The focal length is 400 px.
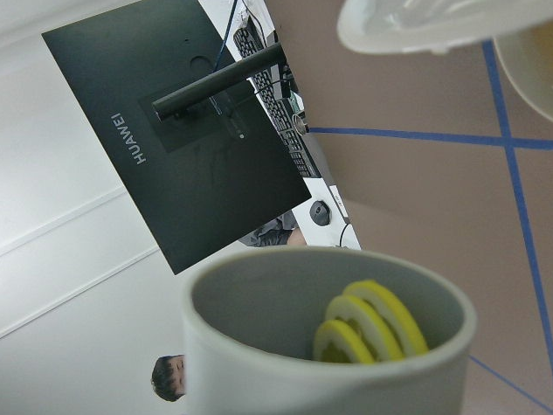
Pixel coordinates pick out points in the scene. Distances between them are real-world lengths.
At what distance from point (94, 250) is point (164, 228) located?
1959 mm

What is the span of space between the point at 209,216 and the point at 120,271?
2008mm

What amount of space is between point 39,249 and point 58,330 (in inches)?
20.53

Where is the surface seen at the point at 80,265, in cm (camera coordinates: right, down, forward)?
(-119.3, 35.2, 246.5)

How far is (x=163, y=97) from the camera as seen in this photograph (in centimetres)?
71.9

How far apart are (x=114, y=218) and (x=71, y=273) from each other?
1.365ft

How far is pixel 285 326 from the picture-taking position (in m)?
0.153

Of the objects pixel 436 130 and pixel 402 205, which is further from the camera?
pixel 402 205

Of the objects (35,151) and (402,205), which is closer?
(402,205)

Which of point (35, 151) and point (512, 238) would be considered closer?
point (512, 238)

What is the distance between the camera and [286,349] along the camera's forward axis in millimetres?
153

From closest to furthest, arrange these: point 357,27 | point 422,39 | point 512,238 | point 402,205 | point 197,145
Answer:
point 422,39 < point 357,27 < point 512,238 < point 402,205 < point 197,145

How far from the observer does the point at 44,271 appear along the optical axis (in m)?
2.403

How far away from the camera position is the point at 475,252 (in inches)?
20.13

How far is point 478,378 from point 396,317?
26.76 inches

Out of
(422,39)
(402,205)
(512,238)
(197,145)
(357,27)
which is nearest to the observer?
(422,39)

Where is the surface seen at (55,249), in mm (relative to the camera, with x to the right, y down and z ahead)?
(-1315, 250, 2404)

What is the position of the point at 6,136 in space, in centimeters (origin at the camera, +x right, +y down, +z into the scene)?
(-150.0, -39.3, 223.9)

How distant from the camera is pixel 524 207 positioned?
0.404 m

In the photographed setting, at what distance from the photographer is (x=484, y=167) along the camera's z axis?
0.424 m

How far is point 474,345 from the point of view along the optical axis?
24.73 inches

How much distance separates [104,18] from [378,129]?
2.021ft

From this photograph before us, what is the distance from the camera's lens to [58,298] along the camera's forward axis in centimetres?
245.1
